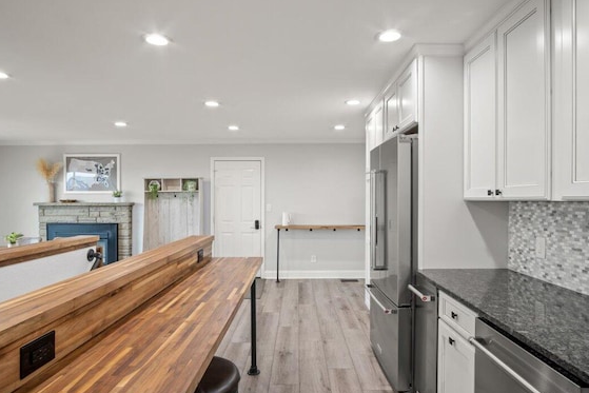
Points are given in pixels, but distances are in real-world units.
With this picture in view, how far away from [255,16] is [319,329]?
9.57 feet

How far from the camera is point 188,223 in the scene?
5.52 m

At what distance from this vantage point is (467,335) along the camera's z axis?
1.55m

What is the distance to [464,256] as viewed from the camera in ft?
7.13

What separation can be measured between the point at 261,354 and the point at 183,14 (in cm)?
263

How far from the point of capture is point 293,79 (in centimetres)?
282

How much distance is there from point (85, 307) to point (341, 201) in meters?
4.79

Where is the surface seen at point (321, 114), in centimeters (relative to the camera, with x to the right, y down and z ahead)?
(33, -98, 396)

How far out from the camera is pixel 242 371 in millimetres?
2595

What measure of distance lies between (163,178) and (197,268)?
11.4ft

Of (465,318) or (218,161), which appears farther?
(218,161)

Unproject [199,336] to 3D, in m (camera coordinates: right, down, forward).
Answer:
(-0.34, 0.51, 1.18)

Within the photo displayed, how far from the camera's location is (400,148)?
2.20m

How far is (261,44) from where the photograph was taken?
219 centimetres

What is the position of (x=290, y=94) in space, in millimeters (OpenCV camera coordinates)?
(-41, -989, 3210)

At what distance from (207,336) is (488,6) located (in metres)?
2.13

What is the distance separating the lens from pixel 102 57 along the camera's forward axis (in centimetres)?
236

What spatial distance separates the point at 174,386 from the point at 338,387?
1.87m

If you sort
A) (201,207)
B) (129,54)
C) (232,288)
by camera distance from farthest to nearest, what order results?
(201,207)
(129,54)
(232,288)

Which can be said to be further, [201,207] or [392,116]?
[201,207]

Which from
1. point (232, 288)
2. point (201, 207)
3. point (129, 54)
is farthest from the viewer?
point (201, 207)

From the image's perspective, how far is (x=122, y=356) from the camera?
103 centimetres

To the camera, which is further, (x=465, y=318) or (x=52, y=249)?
(x=52, y=249)
